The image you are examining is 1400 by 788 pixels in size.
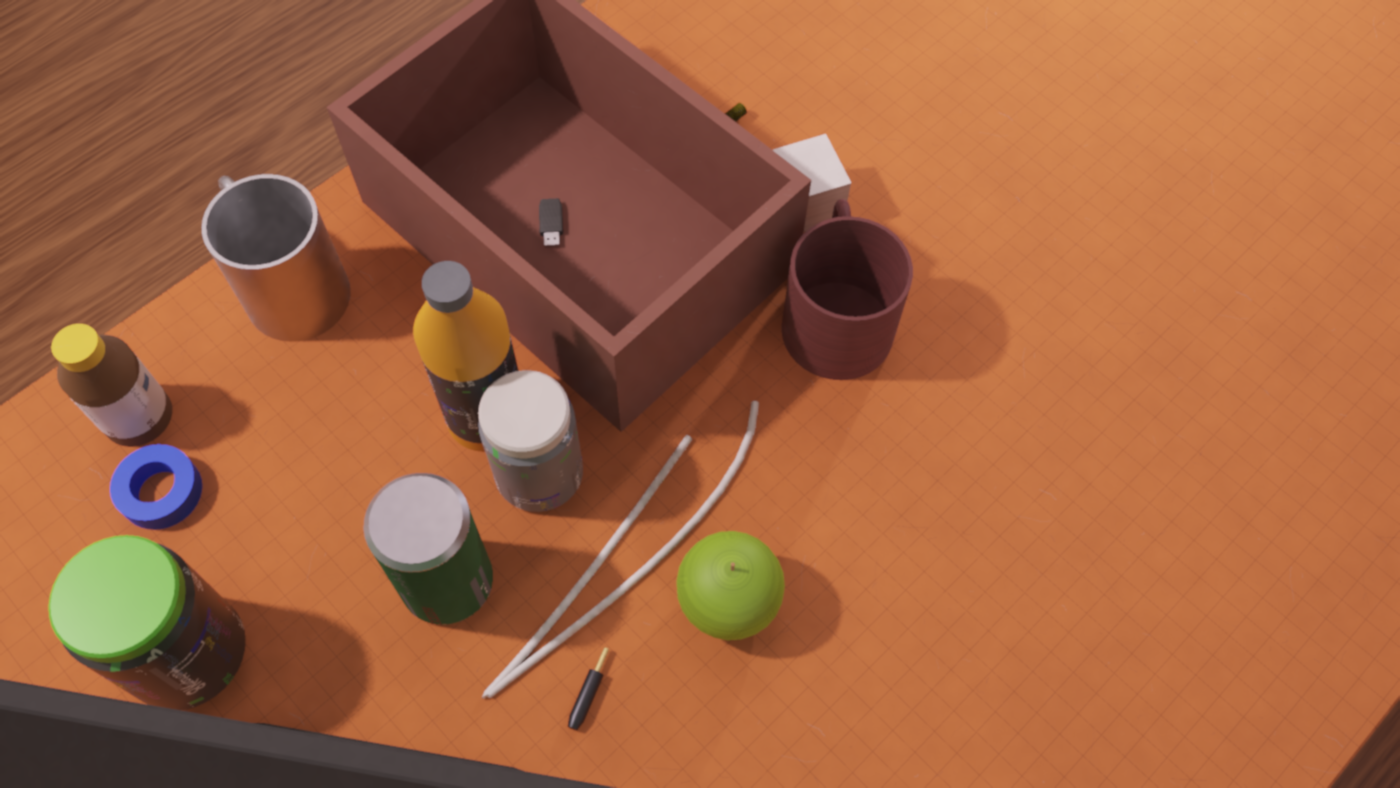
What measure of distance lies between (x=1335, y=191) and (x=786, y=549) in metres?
0.567

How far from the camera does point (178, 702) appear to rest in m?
0.841

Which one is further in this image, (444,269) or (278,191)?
(278,191)

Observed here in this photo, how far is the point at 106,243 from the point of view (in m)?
1.969

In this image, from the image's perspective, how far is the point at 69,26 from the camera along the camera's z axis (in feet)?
7.091

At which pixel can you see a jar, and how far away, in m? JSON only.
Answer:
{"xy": [147, 622], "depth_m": 0.758}

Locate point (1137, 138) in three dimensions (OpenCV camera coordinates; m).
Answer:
(0.373, -0.218, 1.092)

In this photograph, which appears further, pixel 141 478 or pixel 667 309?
pixel 141 478

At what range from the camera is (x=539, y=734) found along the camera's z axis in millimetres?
860

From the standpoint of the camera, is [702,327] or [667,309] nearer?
[667,309]

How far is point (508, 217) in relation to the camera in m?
1.042

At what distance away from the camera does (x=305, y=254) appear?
91.3 centimetres

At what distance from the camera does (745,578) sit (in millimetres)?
841

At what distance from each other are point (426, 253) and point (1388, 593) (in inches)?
29.87

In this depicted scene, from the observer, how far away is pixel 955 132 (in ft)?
3.581

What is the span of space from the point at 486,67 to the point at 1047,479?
55.0cm

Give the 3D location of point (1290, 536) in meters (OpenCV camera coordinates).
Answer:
(0.430, 0.104, 0.931)

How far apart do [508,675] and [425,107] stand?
0.451 m
